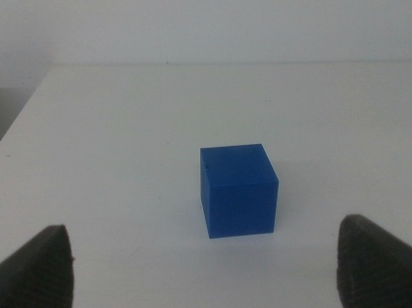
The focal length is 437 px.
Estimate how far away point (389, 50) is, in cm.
62.8
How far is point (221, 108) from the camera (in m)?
0.525
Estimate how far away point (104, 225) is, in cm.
35.4
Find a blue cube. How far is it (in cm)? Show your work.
Pixel: (238, 189)
Opposite edges: (235, 146), (243, 235)
Apparent size = sqrt((243 - 235)**2 + (235 - 146)**2) = 89 px
Real size ~ 6.9 cm
Distance from the camera = focal length * real size / apparent size = 437 * 6.9 / 89 = 33.9 cm
